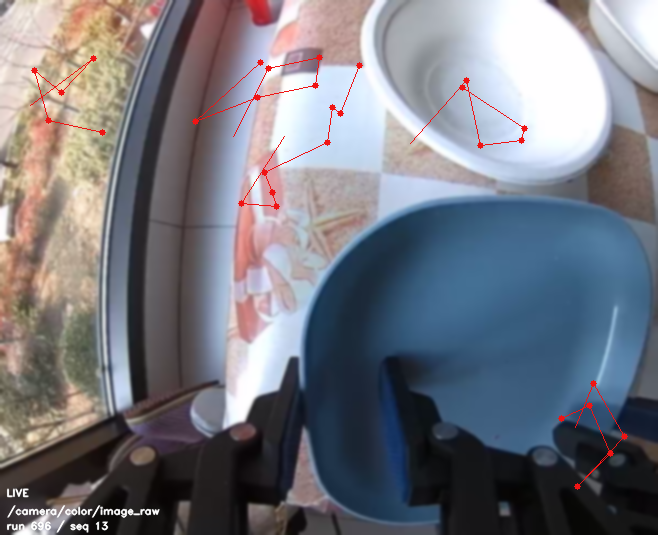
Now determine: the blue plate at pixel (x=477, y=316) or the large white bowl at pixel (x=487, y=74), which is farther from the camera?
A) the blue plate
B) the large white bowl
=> B
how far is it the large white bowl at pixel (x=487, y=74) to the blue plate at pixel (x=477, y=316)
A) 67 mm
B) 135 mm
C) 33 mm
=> B
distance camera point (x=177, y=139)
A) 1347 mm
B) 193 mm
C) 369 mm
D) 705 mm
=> D
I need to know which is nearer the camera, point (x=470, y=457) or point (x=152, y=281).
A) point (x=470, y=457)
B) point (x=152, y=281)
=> A
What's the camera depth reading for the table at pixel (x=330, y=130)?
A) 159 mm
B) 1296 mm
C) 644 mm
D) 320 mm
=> A
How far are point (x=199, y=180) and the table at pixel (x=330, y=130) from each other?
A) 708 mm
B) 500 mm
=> A
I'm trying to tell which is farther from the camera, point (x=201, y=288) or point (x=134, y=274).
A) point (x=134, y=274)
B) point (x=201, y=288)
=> B
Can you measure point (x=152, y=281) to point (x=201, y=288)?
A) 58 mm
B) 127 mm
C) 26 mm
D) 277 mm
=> B
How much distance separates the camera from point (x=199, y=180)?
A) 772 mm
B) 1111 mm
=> A
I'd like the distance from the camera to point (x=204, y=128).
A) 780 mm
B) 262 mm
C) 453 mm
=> A
